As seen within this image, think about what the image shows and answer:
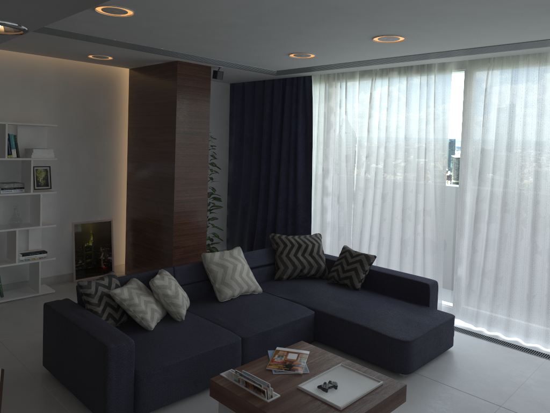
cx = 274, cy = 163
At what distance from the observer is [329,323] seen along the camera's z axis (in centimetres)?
394

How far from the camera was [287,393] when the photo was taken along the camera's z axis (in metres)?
2.58

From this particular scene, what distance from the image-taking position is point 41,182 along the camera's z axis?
5.24 m

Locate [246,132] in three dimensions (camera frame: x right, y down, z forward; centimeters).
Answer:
(-40, -45, 671)

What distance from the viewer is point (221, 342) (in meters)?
3.30

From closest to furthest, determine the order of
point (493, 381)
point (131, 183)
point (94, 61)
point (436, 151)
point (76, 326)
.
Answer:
point (76, 326)
point (493, 381)
point (436, 151)
point (94, 61)
point (131, 183)

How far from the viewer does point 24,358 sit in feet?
11.9

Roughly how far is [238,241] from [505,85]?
4.11 m

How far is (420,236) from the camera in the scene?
16.4ft

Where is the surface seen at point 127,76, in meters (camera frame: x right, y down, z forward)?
(-1.85, -1.09, 5.94)

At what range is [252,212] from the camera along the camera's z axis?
6.66 metres

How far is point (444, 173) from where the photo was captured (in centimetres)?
478

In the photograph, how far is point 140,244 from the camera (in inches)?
222

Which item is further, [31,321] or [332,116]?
[332,116]

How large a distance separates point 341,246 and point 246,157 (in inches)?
75.7

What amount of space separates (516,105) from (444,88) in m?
0.73

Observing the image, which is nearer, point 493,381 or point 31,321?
point 493,381

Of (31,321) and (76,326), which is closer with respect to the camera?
(76,326)

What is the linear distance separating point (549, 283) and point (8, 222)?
5173 millimetres

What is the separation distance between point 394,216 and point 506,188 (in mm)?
1243

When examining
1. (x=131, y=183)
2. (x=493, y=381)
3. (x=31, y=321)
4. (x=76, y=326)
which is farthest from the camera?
(x=131, y=183)

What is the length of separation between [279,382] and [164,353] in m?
0.83

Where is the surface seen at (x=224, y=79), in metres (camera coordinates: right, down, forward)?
(-0.70, -1.16, 6.50)
